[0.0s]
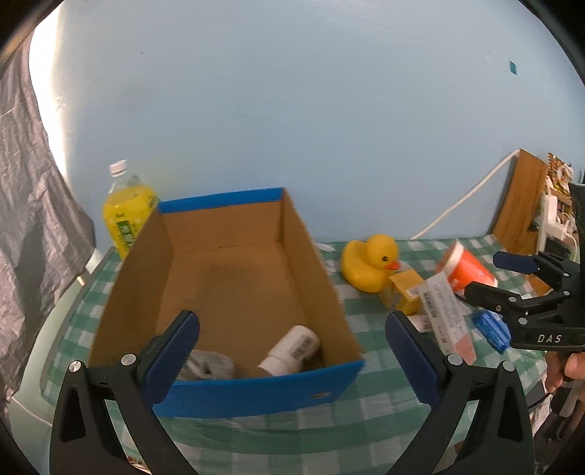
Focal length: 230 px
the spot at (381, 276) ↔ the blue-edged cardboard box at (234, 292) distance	218 millimetres
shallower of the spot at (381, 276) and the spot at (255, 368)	the spot at (255, 368)
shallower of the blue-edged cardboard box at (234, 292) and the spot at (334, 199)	the blue-edged cardboard box at (234, 292)
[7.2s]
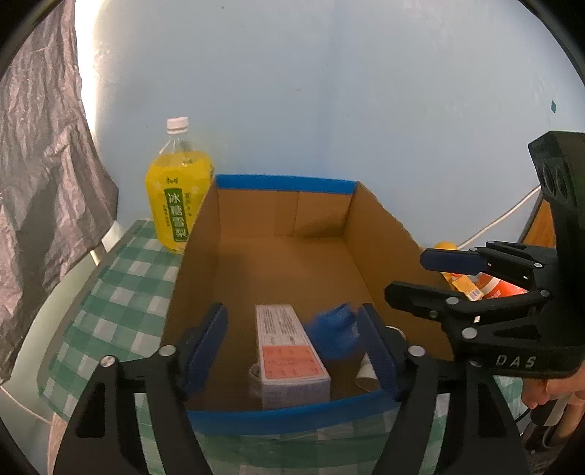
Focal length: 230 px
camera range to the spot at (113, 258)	295 millimetres
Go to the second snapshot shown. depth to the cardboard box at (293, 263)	336 millimetres
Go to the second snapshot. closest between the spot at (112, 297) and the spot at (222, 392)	the spot at (222, 392)
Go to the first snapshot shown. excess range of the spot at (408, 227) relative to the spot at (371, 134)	111 millimetres
